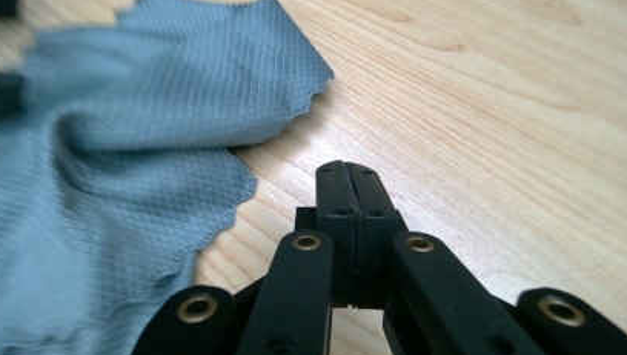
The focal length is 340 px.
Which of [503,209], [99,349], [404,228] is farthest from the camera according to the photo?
[503,209]

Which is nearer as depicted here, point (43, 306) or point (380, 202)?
point (380, 202)

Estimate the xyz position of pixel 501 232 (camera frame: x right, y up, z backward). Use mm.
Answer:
(79, -23, -138)

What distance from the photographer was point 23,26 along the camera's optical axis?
177 mm

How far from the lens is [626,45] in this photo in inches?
7.26

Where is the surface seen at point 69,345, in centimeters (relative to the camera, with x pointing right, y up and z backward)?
(-8.5, -5.9, -11.6)

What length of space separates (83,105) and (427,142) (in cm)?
15.3

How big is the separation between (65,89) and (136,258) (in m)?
0.095

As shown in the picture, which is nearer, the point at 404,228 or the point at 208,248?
the point at 404,228

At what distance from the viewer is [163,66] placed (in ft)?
0.503

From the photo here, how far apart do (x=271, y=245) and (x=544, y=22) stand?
198mm

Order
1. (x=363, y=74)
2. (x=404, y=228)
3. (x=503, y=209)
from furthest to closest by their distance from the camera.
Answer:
1. (x=363, y=74)
2. (x=503, y=209)
3. (x=404, y=228)

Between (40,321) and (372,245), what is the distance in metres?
0.124

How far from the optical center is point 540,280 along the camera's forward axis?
0.130 m

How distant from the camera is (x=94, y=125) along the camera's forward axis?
140 mm

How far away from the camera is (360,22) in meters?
0.186

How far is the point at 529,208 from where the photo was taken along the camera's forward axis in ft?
0.468

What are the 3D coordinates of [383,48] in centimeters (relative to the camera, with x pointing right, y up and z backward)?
(3.7, 6.9, -17.8)

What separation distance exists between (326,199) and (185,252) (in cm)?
7.1

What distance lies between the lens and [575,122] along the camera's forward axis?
0.162 m

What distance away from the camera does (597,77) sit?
6.86 inches

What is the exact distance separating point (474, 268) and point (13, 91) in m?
0.208

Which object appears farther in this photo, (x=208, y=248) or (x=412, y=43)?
(x=412, y=43)
